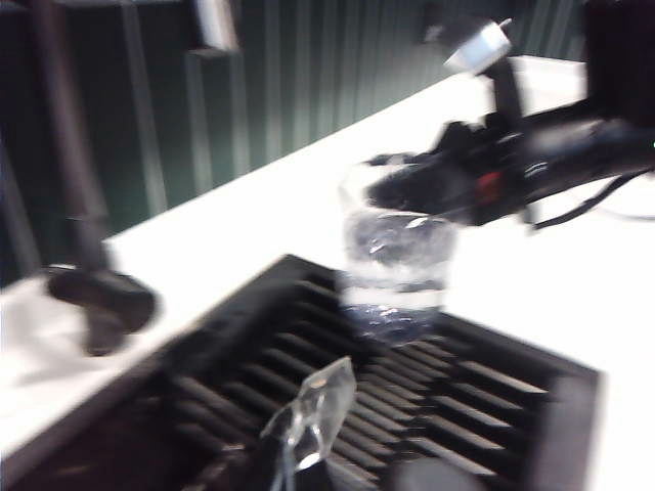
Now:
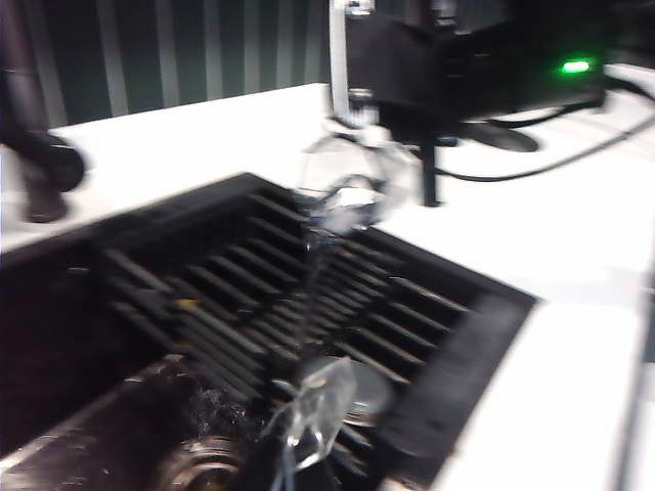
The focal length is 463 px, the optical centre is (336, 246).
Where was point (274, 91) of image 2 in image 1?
[291, 155]
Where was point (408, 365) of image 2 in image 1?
[492, 454]
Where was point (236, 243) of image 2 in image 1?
[288, 331]
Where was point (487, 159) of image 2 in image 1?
hidden
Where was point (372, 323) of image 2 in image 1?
[442, 408]
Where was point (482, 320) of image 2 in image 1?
[570, 412]
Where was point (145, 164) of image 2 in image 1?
[184, 258]
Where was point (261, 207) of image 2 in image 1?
[309, 292]
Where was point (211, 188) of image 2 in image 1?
[260, 282]
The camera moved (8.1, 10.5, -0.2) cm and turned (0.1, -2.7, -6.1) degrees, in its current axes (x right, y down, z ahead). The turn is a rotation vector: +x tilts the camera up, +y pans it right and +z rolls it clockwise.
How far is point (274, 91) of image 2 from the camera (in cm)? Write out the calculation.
In image 1: (291, 155)
Lens distortion: small
With the camera's turn undone = (291, 155) rotated by (-0.1, 2.7, 6.1) degrees = (323, 153)
Shift in y = 153 - 91 = 62 px
Pixels from centre = 153 - 246 = -93 px
Depth = (focal length × move down - pixels from centre × move ahead) / shift = (463 × 10.5 - (-93) × (-0.2)) / 62 = (4861.5 - 18.6) / 62 = 4842.9 / 62 = 78.1 cm
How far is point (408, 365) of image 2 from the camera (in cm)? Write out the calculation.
In image 1: (492, 454)
Lens distortion: small
With the camera's turn undone = (492, 454) rotated by (-0.1, 2.7, 6.1) degrees = (493, 475)
Shift in y = 475 - 365 = 110 px
Pixels from centre = 475 - 246 = 229 px
Depth = (focal length × move down - pixels from centre × move ahead) / shift = (463 × 10.5 - 229 × (-0.2)) / 110 = (4861.5 - (-45.8)) / 110 = 4907.3 / 110 = 44.6 cm
